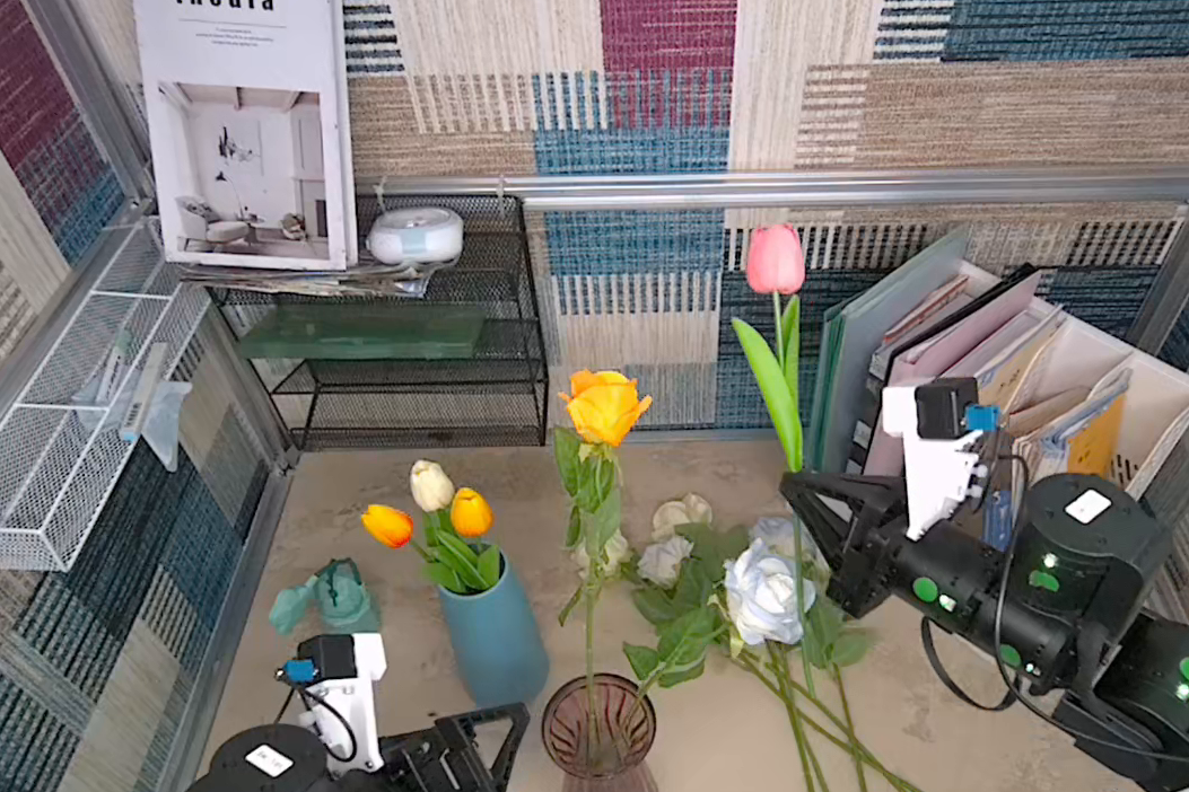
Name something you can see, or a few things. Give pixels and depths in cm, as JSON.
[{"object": "orange red tulip", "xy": [393, 527], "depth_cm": 74.3}, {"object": "white tulip", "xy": [431, 487], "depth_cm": 74.6}, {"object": "yellow orange tulip", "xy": [471, 513], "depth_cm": 72.2}]
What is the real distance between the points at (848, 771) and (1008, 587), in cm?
52.0
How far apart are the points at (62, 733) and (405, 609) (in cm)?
36.5
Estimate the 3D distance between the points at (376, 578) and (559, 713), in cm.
43.7
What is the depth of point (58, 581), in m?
0.811
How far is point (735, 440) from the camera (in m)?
1.274
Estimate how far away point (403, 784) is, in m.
0.540
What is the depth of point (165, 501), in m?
0.991
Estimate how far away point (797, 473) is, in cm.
58.4
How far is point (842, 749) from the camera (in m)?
0.929
